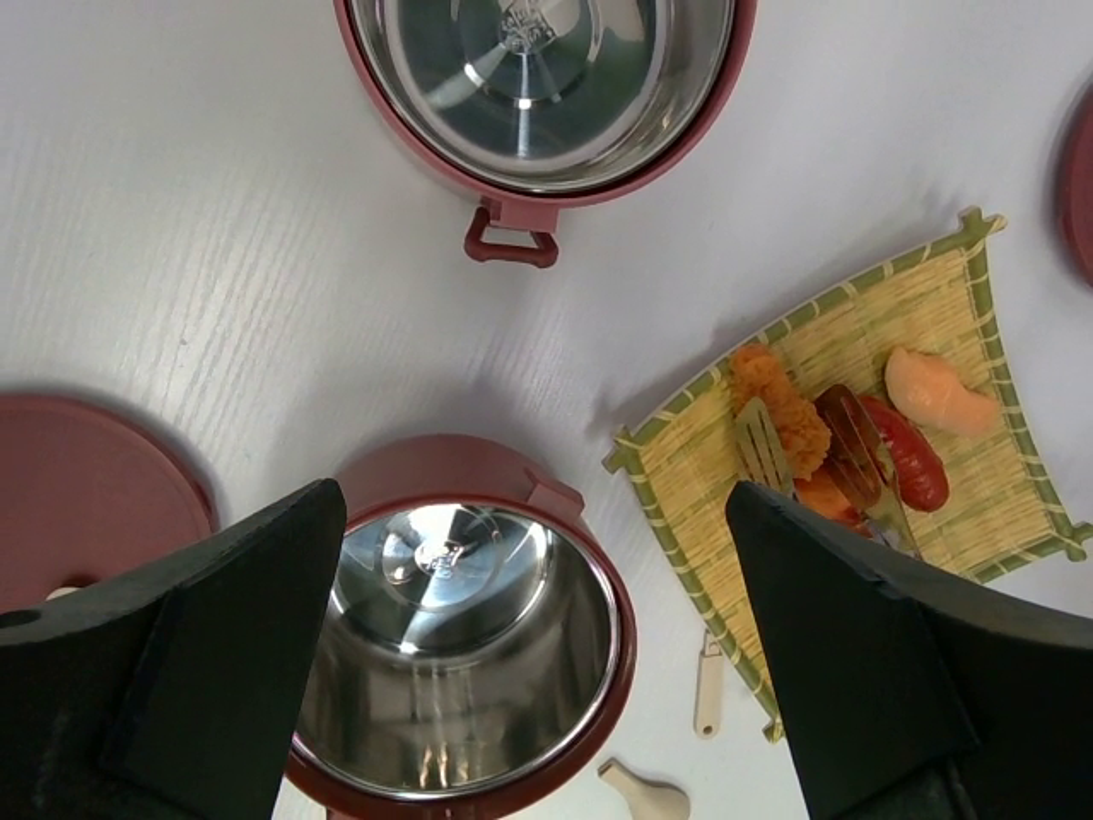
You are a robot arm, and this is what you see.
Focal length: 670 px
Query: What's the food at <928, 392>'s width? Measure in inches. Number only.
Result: 1.3
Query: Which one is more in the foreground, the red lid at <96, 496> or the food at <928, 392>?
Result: red lid
